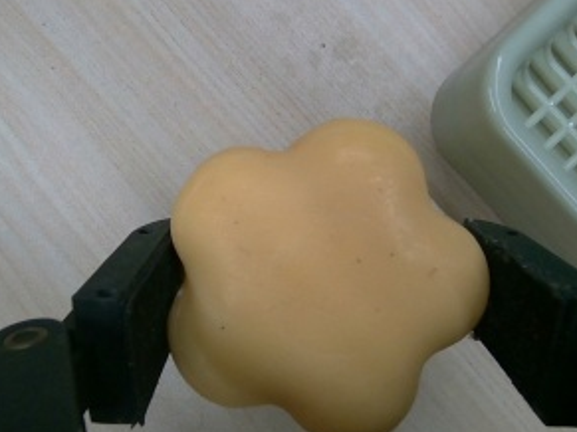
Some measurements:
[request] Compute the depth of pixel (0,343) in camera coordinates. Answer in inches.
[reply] 2.4 inches
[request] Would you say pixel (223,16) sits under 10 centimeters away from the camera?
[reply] no
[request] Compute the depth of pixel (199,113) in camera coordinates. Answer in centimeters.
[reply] 14.2 centimeters
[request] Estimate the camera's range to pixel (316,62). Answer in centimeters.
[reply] 14.4 centimeters
